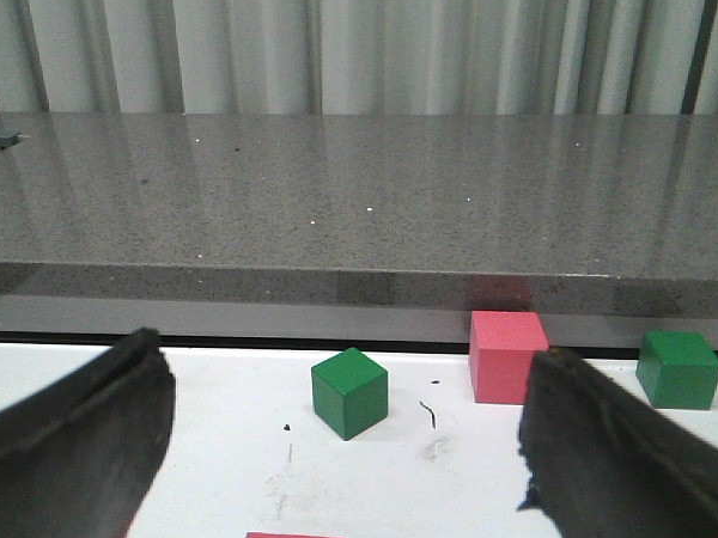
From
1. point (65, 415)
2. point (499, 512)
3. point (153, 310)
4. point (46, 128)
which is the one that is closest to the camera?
point (65, 415)

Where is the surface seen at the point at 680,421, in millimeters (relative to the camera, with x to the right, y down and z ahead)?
(273, 129, 509)

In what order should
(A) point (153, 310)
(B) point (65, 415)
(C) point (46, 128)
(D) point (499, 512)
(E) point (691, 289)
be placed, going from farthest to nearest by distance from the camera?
1. (C) point (46, 128)
2. (A) point (153, 310)
3. (E) point (691, 289)
4. (D) point (499, 512)
5. (B) point (65, 415)

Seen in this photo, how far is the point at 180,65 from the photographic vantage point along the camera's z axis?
44.42 inches

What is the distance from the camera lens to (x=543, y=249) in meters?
0.593

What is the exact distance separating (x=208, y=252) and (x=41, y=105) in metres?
0.863

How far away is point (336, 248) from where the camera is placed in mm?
605

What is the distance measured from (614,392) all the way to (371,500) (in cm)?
39.1

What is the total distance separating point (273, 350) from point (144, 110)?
0.769 metres

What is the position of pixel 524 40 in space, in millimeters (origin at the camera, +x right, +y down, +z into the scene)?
(301, -417, 1058)

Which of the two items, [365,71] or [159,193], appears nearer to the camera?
[159,193]

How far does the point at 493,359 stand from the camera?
0.510 metres

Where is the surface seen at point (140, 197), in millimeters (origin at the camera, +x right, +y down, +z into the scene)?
(-276, -90, 743)

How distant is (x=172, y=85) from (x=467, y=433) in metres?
0.961

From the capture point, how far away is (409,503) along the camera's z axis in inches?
17.41

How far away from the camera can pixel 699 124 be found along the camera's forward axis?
1.014 meters

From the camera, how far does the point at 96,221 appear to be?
0.675 metres

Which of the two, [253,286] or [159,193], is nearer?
[253,286]

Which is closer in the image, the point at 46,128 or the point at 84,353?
the point at 84,353

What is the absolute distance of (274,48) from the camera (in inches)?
43.09

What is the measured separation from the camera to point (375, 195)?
738 millimetres

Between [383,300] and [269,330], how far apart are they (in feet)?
0.409

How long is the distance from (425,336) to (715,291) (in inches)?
10.52
